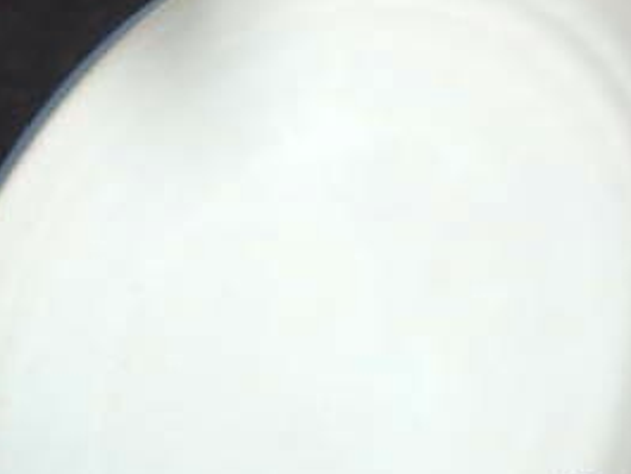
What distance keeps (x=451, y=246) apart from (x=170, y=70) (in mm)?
81

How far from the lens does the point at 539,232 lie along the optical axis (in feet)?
0.825

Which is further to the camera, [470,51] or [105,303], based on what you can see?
[470,51]

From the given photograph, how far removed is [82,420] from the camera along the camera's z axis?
20.7cm

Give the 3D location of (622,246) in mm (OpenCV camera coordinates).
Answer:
(70, 2, 260)

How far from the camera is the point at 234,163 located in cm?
21.0

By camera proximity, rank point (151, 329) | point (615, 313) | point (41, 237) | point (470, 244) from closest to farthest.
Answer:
1. point (41, 237)
2. point (151, 329)
3. point (470, 244)
4. point (615, 313)

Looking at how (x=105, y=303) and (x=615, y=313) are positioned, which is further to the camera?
(x=615, y=313)

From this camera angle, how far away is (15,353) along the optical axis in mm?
194

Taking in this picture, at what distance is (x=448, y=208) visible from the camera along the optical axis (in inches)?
9.42

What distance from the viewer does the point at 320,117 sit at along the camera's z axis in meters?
0.217

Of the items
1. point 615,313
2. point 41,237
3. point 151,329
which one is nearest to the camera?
point 41,237

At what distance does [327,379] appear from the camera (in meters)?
0.234

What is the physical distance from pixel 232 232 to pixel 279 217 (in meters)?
0.011

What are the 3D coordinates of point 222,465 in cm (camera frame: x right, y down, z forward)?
(-1.9, 4.8, 22.6)

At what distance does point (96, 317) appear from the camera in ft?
0.667

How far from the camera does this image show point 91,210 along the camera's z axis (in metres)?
0.194

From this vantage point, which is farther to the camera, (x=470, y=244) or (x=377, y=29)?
(x=470, y=244)

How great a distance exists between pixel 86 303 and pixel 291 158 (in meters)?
0.050

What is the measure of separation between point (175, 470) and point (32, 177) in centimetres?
7.6

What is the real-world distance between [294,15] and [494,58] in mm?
50

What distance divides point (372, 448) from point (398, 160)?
64mm

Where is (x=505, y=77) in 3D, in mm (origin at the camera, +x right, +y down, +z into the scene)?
(39, -33, 233)
